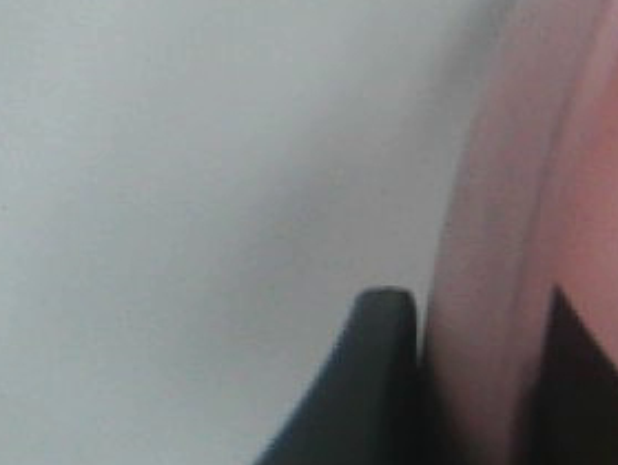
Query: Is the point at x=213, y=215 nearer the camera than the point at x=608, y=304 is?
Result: No.
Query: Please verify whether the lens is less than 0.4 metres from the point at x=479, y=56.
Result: Yes.
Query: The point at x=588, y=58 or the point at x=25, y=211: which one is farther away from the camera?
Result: The point at x=25, y=211.
